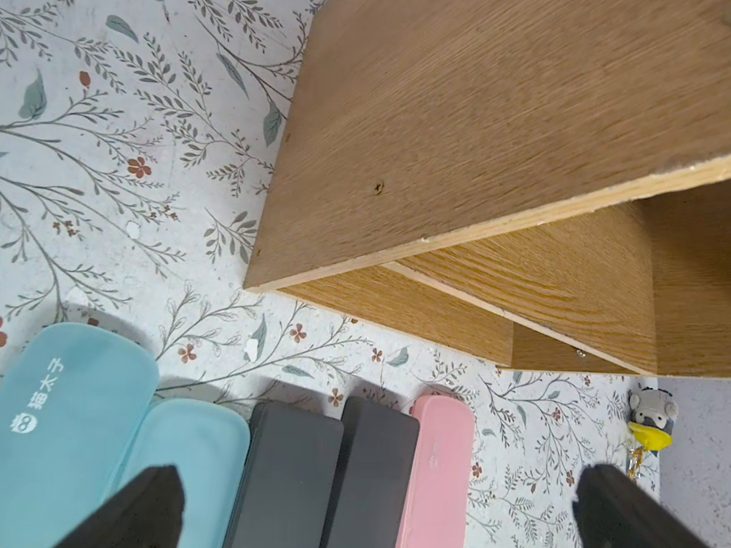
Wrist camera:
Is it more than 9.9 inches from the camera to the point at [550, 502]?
Yes
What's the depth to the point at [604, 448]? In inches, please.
Approximately 24.7 inches
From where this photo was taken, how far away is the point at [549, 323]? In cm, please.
Approximately 28.9 centimeters
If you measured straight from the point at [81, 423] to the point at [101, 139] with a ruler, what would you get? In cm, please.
Approximately 17.1 centimeters
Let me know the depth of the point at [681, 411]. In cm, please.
Approximately 73.8 centimeters
